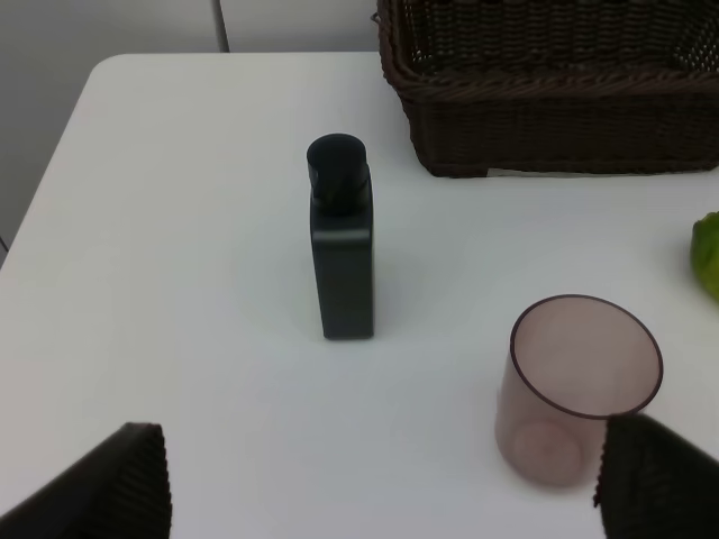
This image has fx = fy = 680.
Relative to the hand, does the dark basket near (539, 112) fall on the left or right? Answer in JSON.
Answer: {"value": "right"}
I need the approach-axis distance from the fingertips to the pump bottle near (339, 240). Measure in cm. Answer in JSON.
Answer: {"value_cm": 22.9}
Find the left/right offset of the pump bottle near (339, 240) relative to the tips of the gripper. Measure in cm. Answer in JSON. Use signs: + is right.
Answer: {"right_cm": -1.5}
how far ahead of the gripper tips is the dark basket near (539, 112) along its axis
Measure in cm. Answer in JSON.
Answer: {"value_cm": 36.9}
